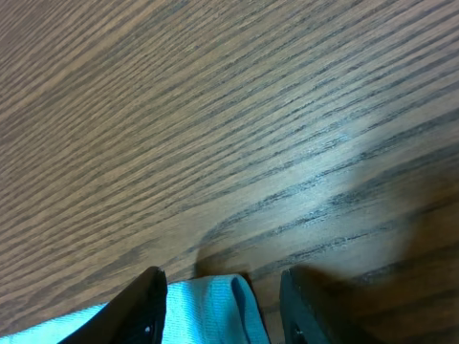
Input: How should I move — left/right, up/down — so the gripper aims at the blue cloth at (212, 315), in metres?
Output: 0.003 meters left, then 0.018 meters down.
Input: i need the depth for the blue cloth at (212, 315)
A) 0.266 meters B) 0.105 meters C) 0.167 meters
Output: B
